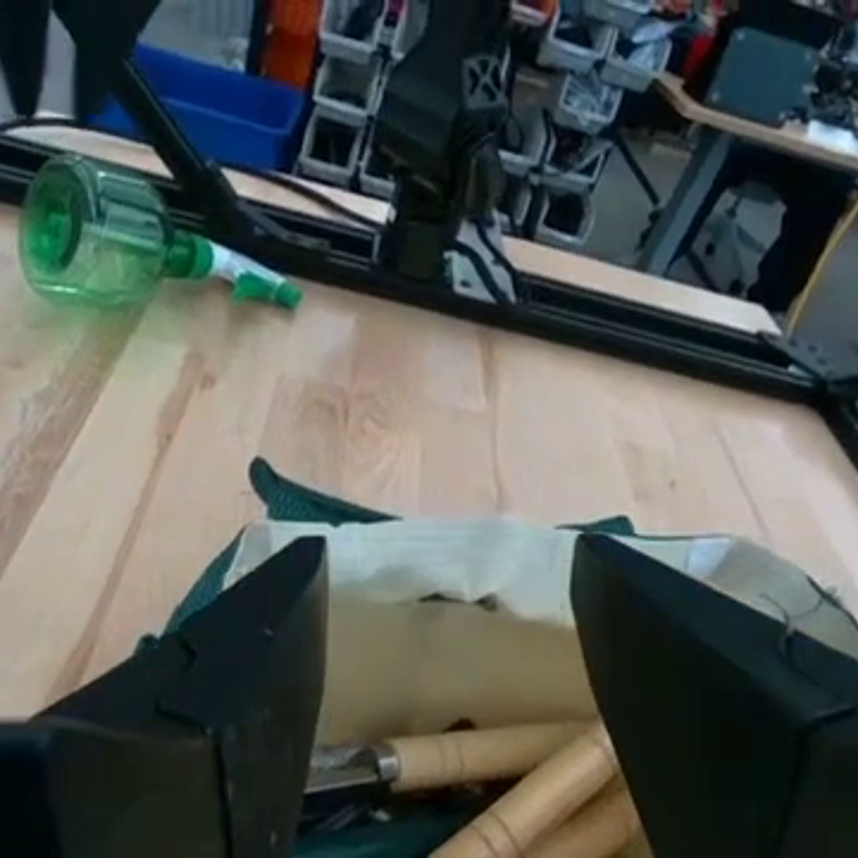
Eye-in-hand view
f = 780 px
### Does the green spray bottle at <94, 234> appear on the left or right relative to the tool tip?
Left, I think.

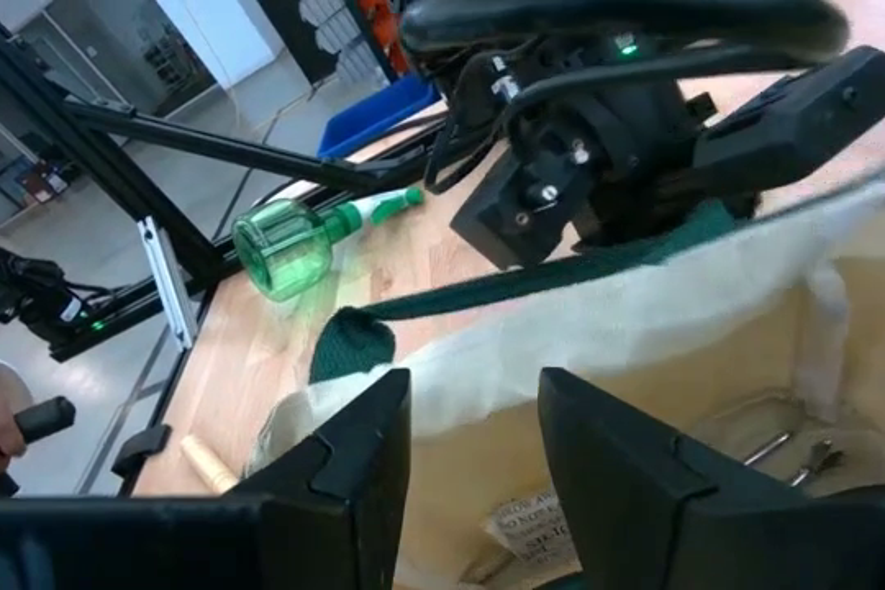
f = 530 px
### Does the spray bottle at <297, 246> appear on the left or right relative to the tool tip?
Left, I think.

